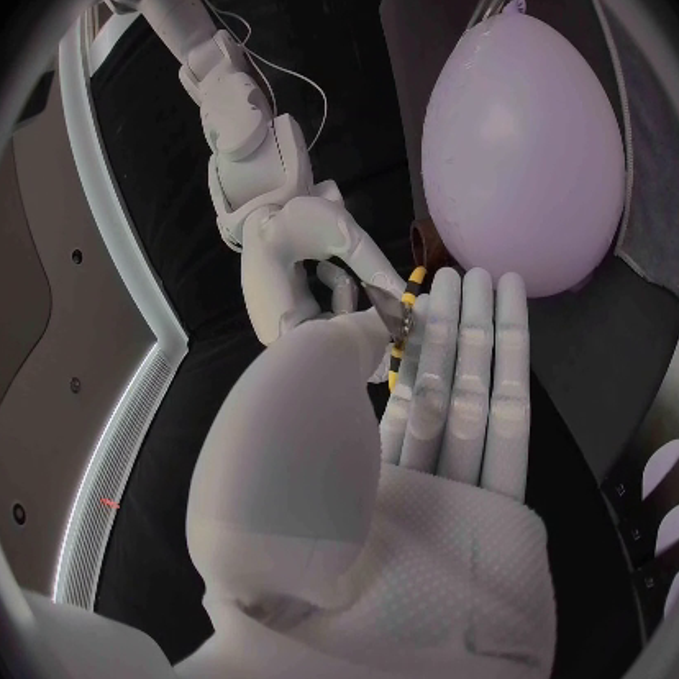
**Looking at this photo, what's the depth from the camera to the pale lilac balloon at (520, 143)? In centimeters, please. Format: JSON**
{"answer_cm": 7.4}

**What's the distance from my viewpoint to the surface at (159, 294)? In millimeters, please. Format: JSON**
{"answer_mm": 1330}

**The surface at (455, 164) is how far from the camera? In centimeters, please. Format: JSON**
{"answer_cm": 10.7}

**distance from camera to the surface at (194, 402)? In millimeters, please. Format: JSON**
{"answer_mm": 1089}

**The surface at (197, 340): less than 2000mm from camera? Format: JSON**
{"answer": true}

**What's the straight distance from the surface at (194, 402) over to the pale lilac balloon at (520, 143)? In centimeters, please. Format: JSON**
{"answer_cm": 141.2}

